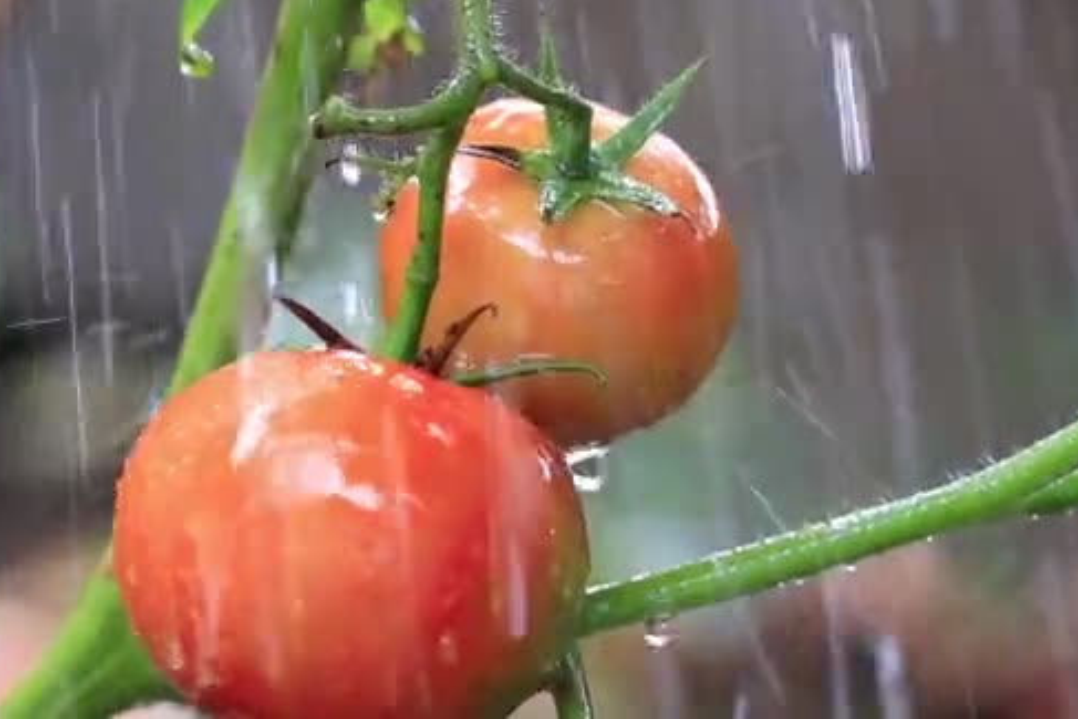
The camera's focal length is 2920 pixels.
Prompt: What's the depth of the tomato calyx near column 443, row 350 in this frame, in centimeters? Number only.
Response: 46.5

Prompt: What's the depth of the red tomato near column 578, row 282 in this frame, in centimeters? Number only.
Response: 48.9

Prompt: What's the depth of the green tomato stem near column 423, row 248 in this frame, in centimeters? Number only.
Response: 44.9

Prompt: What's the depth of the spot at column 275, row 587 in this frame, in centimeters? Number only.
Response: 43.6

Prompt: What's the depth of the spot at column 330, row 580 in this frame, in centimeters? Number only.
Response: 43.7

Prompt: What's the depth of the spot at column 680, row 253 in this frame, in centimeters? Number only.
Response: 49.8

